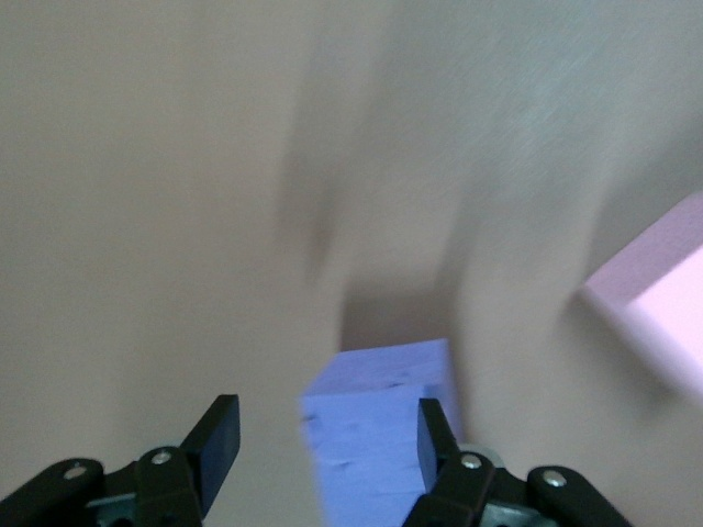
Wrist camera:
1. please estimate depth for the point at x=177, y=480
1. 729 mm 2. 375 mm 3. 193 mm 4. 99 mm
4
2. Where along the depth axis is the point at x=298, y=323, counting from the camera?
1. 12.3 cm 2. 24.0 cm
2
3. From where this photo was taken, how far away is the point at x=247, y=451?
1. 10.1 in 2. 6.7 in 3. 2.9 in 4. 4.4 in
1
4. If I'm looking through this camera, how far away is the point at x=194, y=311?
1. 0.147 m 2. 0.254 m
2
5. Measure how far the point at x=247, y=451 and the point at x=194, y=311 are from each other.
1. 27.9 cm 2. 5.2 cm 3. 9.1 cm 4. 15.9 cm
3
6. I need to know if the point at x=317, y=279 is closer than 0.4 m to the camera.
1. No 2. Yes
2
